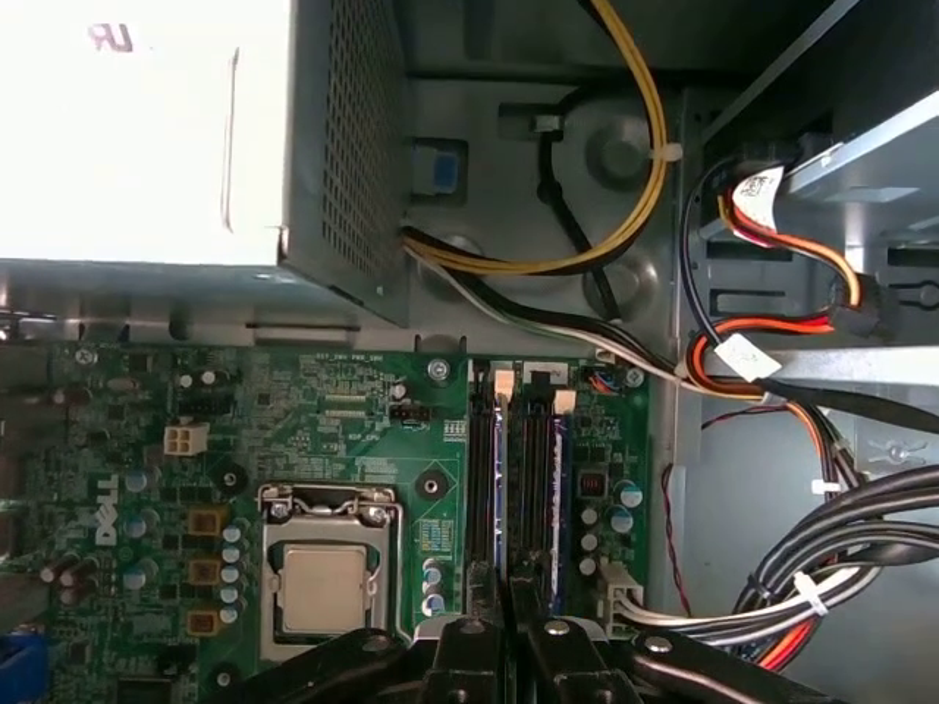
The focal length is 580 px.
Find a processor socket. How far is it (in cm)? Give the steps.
Location: (324, 578)
Endpoints: (263, 572), (399, 572)
Size in the image = 399 - 263 = 136 px
Actual size ≈ 4.9 cm
Distance from the camera = focal length × actual size / size in the image = 580 × 4.9 / 136 = 20.9 cm
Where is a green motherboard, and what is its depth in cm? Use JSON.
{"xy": [292, 411], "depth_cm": 21.6}
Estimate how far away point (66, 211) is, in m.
0.074
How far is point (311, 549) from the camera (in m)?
0.210
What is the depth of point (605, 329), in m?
0.211
